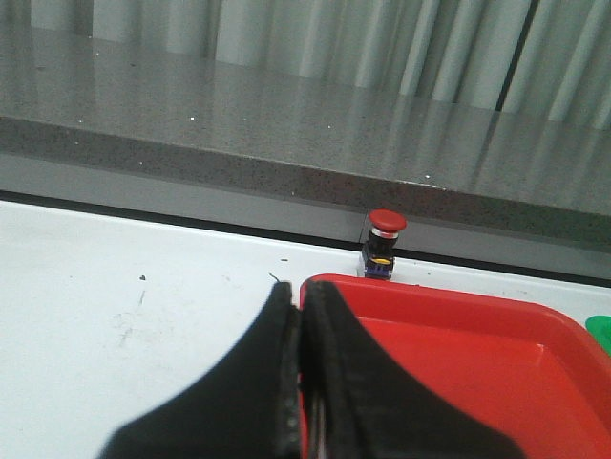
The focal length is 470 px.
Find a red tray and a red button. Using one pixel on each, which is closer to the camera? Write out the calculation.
Red tray: at (512, 362), depth ≈ 41.2 cm
Red button: at (387, 220), depth ≈ 46.9 cm
Compare the depths: 41.2 < 46.9
Answer: red tray
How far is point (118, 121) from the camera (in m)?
0.54
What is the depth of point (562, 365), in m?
0.41
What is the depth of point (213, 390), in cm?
7.0
